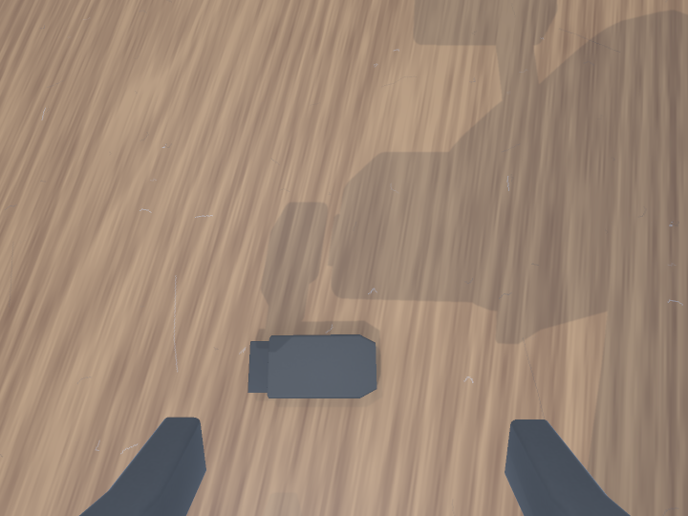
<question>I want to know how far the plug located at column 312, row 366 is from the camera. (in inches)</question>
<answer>6.0 in</answer>
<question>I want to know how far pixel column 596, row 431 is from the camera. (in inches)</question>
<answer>5.8 in</answer>
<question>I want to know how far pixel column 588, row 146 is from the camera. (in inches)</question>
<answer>6.9 in</answer>
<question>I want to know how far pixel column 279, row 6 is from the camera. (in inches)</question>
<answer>8.1 in</answer>
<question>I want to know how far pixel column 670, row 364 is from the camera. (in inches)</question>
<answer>6.0 in</answer>
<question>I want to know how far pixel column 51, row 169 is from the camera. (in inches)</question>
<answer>7.5 in</answer>
